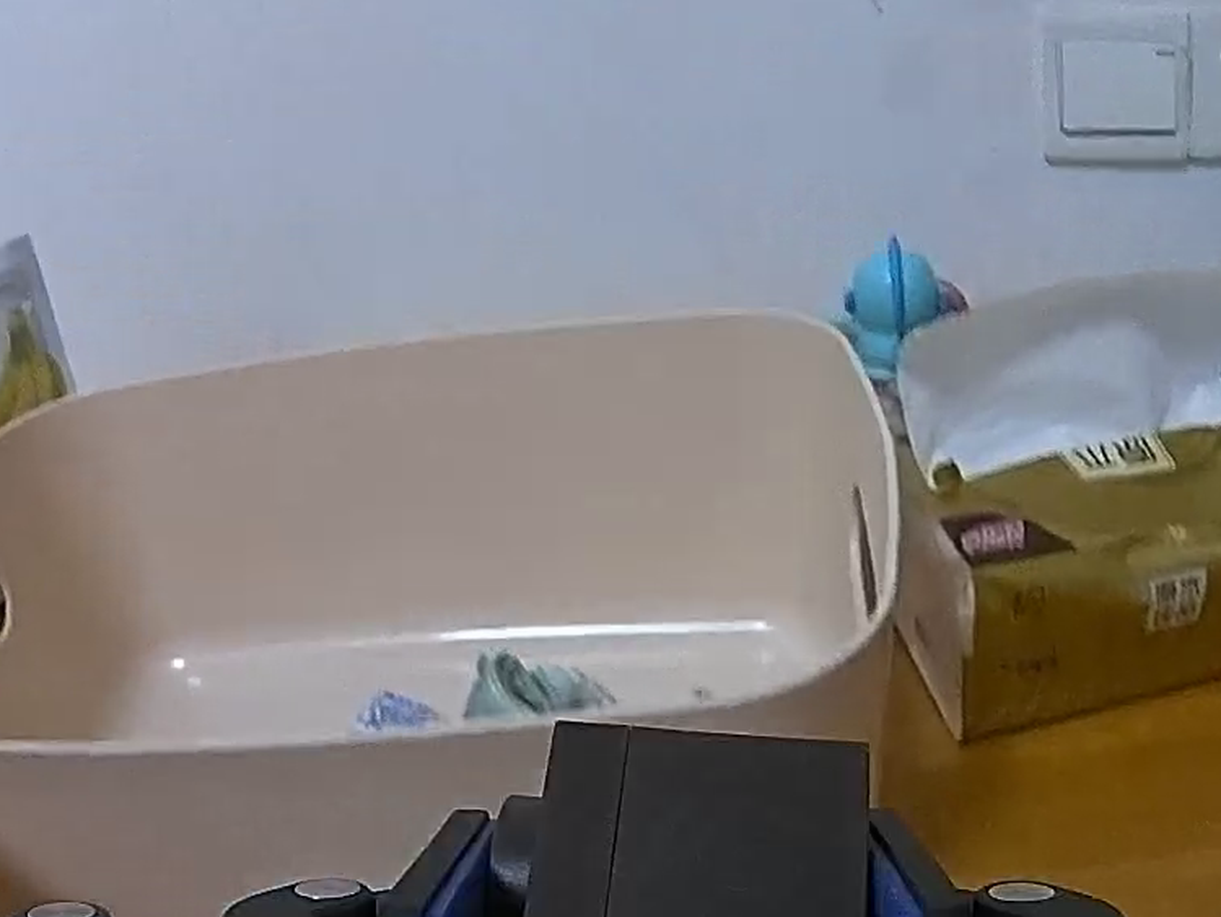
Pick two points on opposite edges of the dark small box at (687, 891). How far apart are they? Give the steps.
True size ≈ 3.5 cm
Opposite edges: (529, 879), (867, 905)
Apparent size = √((867 - 529)² + (905 - 879)²) = 339 px
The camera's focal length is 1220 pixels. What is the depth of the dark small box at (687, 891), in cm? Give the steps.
Depth = focal length × true size / apparent size = 1220 × 3.5 / 339 = 12.6 cm
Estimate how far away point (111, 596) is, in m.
0.424
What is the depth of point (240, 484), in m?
0.413
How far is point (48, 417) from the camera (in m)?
0.390
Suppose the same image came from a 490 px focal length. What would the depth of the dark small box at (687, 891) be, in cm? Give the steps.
Depth = focal length × true size / apparent size = 490 × 3.5 / 339 = 5.1 cm
